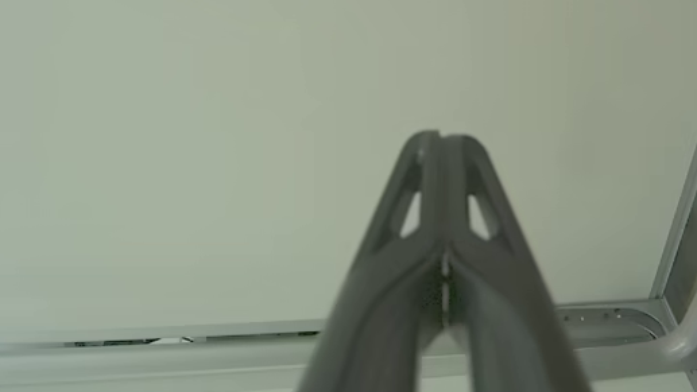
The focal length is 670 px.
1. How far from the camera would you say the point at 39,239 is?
I'd say 34.4 in.
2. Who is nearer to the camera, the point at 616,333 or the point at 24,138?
Should be the point at 24,138.
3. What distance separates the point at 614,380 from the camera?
About 33.1 in from the camera.
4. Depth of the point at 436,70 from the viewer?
Somewhere near 28.4 in.
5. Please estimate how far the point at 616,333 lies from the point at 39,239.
Best guess: 30.9 in.
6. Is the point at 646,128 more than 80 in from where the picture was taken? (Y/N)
N
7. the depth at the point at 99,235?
Roughly 34.2 in from the viewpoint.
